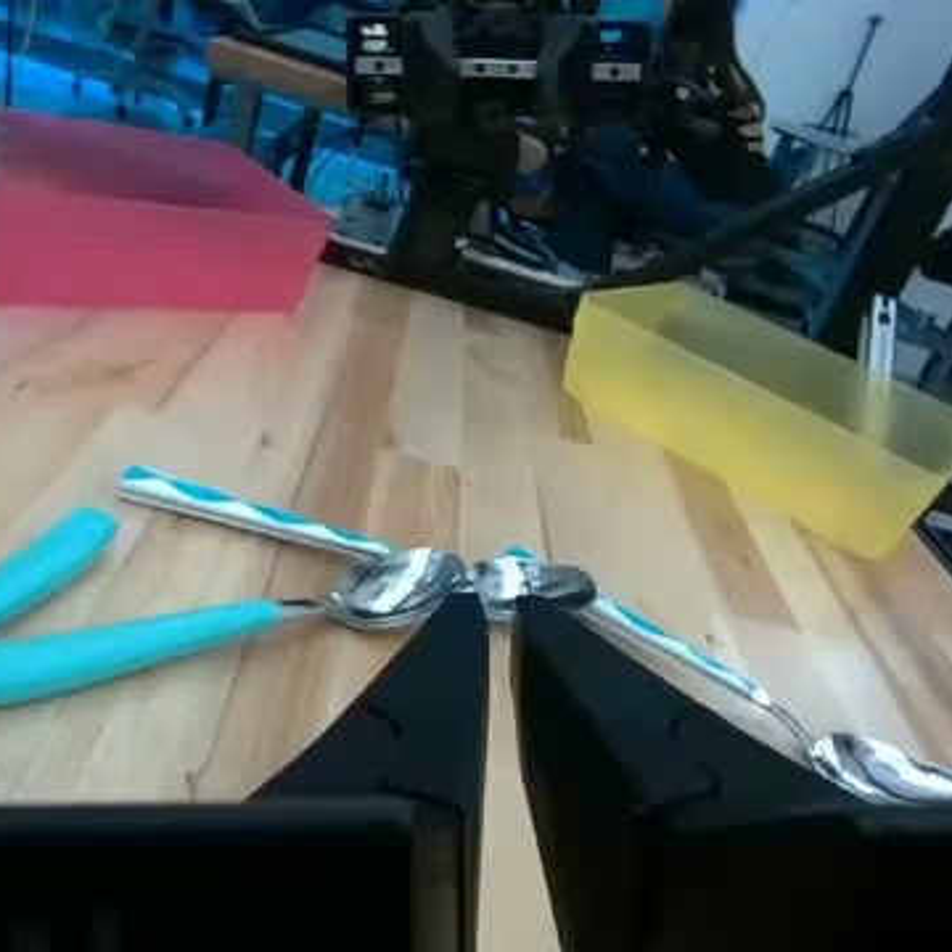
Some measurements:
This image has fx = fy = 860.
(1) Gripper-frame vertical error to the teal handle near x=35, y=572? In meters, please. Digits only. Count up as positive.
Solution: -0.068
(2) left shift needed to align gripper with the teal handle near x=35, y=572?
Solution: Yep.
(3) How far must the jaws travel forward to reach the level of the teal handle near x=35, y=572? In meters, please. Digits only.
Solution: 0.159
